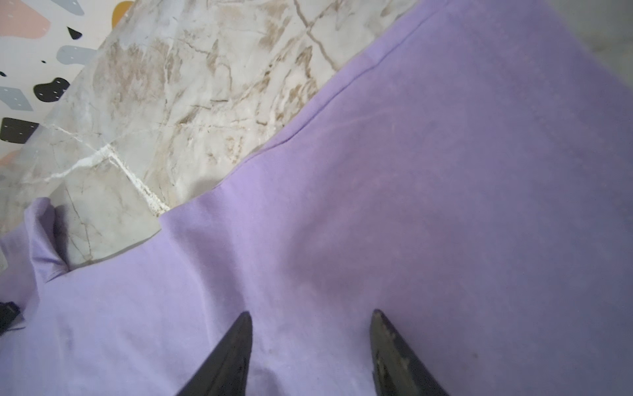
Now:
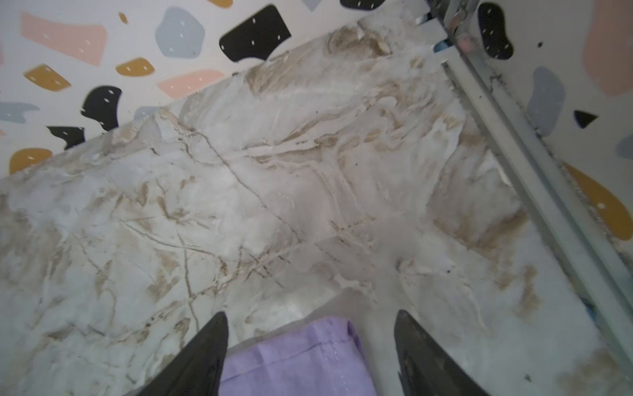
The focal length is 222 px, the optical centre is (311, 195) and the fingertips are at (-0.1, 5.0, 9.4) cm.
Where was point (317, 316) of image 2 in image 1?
out of view
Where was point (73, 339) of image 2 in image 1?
[201, 115]
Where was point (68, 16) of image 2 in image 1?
out of view
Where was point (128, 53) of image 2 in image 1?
out of view
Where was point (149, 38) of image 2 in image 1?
out of view
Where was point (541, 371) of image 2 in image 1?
out of view
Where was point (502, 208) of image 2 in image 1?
out of view
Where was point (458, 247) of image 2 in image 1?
out of view
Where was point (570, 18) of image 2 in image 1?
out of view
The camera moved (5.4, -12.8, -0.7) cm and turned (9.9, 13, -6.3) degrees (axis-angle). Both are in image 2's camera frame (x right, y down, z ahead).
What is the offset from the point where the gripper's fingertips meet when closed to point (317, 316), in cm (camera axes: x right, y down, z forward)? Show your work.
In image 1: out of view, so can't triangulate
Depth ≈ 12.5 cm
Right of the camera ≈ 0.4 cm
Down from the camera ≈ 6.4 cm
From the fingertips = (right, down, depth) - fingertips = (0.4, 6.4, 12.5) - (-0.1, 5.0, 9.4) = (0.5, 1.4, 3.1) cm
Between the fingers? no
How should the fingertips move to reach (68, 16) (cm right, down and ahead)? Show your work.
In image 1: out of view, so can't triangulate
Depth ≈ 14.4 cm
Right of the camera ≈ -15.7 cm
Down from the camera ≈ -10.9 cm
From the fingertips = (right, down, depth) - fingertips = (-15.7, -10.9, 14.4) - (-0.1, 5.0, 9.4) = (-15.6, -15.9, 5.0) cm
Between the fingers? no
